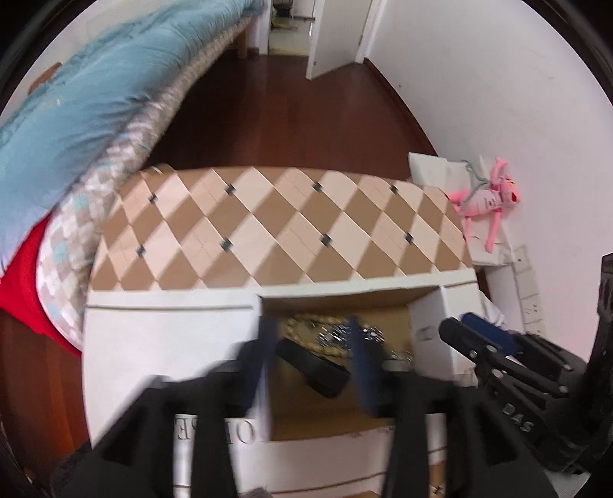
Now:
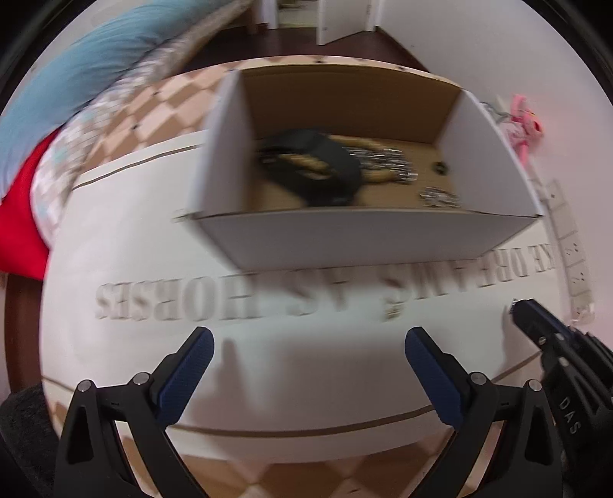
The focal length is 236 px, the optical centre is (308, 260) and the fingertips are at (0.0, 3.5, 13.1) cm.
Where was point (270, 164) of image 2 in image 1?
[280, 349]
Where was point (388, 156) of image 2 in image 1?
[369, 331]
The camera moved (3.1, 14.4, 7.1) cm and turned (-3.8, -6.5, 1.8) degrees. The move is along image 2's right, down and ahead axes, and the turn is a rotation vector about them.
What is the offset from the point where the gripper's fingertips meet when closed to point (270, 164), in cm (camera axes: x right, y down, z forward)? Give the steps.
Same point in image 1: (280, 349)
Lens distortion: too large to triangulate
Depth by eye ~ 14.5 cm
Right of the camera ~ -2.5 cm
Down from the camera ~ -6.3 cm
From the fingertips = (right, down, depth) - fingertips = (-2.5, -6.3, 14.5) - (0.0, 3.5, 13.1) = (-2.5, -9.8, 1.4) cm
Between the fingers? no
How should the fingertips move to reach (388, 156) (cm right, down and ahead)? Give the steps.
Same point in image 1: (369, 331)
Lens distortion: too large to triangulate
Depth by eye ~ 16.7 cm
Right of the camera ~ 6.4 cm
Down from the camera ~ -8.3 cm
From the fingertips = (right, down, depth) - fingertips = (6.4, -8.3, 16.7) - (0.0, 3.5, 13.1) = (6.4, -11.8, 3.6) cm
Between the fingers? no
